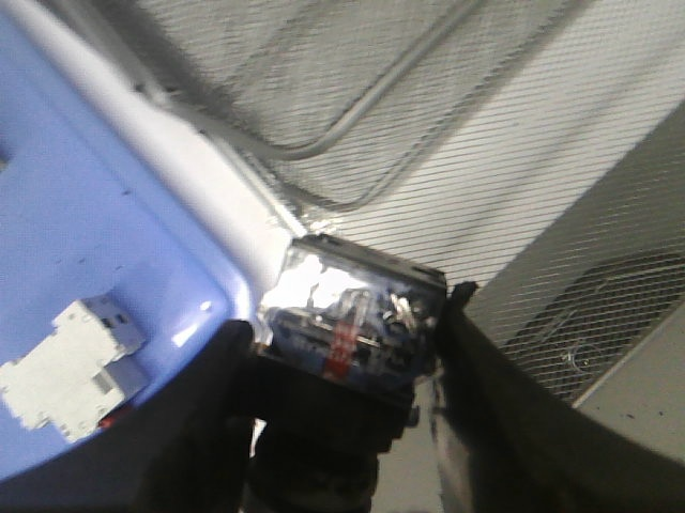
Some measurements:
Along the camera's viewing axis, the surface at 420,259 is 35.0 centimeters out.
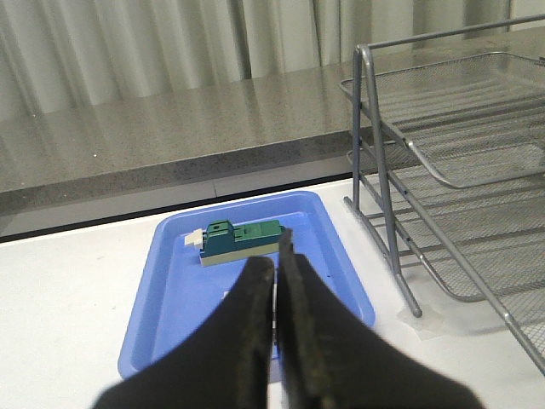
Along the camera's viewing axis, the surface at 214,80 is 126.1 centimeters out.
